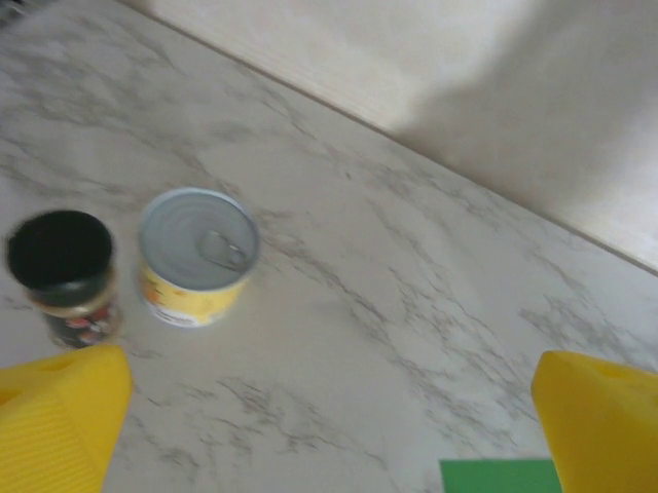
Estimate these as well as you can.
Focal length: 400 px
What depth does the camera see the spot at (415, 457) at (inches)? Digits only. 11.6
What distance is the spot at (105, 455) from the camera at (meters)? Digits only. 0.087
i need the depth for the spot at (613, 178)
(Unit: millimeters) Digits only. 472
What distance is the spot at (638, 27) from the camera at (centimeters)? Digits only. 34.7
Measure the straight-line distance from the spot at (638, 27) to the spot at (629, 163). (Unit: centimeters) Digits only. 16.2
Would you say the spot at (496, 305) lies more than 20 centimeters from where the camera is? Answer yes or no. Yes.
